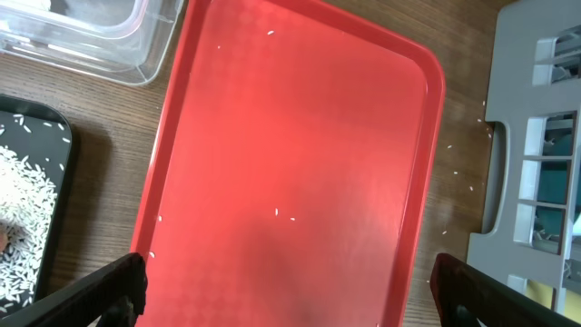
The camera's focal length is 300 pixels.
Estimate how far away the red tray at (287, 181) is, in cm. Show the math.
True size ≈ 29.8 cm
Edges: (153, 149), (425, 200)
Size in the image = sqrt((425 - 153)^2 + (200 - 149)^2) = 277 px
Depth = focal length * true size / size in the image = 300 * 29.8 / 277 = 32.3 cm
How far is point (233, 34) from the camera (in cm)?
28.9
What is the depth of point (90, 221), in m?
0.255
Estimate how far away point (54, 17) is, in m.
0.161
